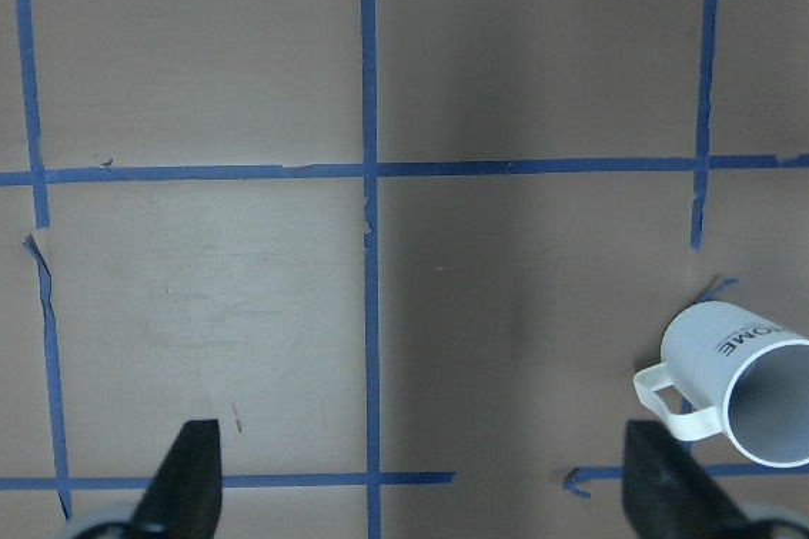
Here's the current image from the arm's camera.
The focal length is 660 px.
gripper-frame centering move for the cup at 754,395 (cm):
right 26.4 / down 11.5
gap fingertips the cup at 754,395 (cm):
41.5
